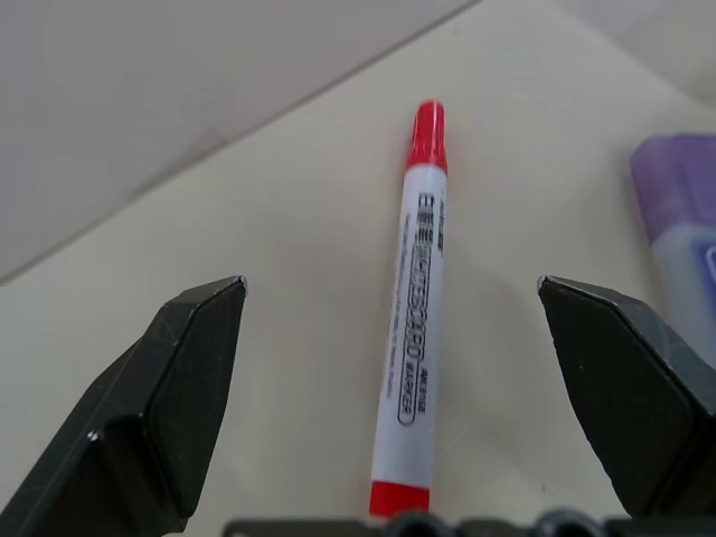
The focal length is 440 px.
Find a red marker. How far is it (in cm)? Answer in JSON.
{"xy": [416, 314], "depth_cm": 11.6}
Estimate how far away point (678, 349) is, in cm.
6.6
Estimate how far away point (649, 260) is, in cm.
13.2
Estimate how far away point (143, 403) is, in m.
0.060
